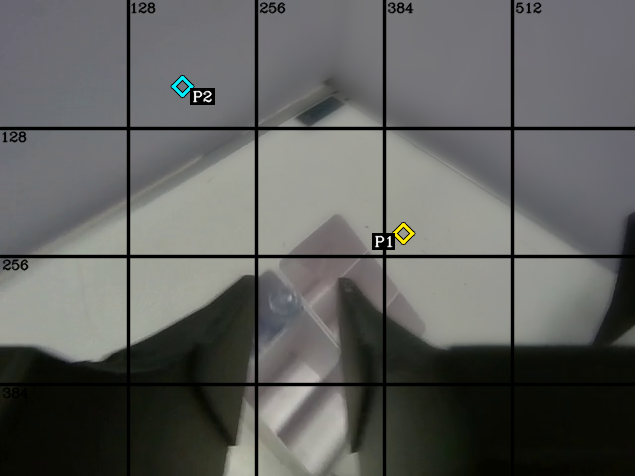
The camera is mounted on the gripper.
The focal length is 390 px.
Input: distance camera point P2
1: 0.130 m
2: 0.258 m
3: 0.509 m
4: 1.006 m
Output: 3
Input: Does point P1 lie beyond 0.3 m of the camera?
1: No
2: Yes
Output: 2
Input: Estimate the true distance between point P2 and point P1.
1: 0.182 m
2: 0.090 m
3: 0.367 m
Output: 3
